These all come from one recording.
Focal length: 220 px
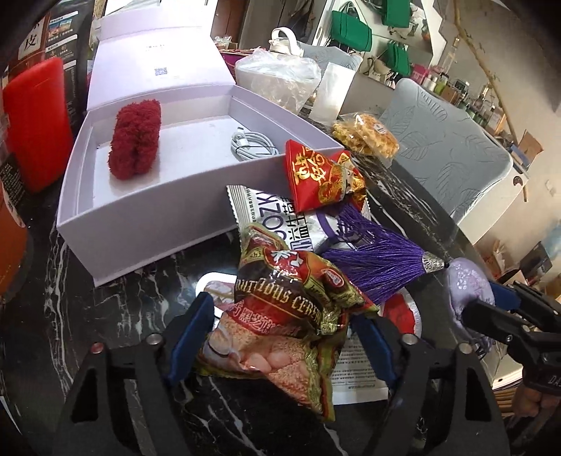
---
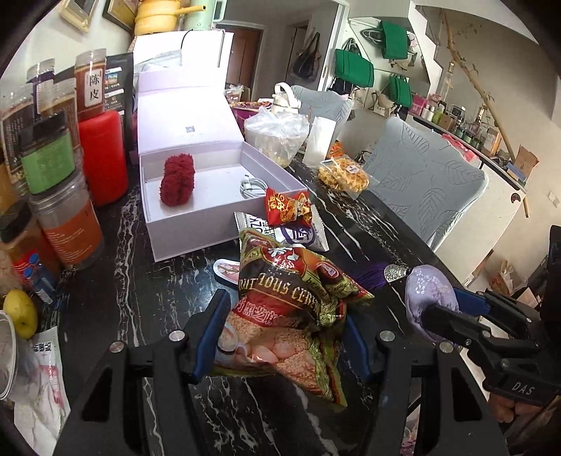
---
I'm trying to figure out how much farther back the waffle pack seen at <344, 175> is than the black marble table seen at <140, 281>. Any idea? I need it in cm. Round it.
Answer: 20 cm.
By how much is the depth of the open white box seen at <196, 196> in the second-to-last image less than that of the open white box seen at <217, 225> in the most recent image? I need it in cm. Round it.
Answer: 13 cm.
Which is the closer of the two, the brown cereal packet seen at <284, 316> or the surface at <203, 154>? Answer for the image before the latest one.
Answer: The brown cereal packet seen at <284, 316>.
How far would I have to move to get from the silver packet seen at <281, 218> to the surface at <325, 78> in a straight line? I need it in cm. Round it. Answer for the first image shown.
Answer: 35 cm.
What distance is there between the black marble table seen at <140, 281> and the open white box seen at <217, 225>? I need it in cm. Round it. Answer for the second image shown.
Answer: 12 cm.
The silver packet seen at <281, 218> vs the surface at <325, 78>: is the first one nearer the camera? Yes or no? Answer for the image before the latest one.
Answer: Yes.
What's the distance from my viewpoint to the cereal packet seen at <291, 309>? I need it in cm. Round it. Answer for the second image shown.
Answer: 8 cm.
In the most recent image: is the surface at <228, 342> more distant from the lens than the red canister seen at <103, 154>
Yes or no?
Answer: No.
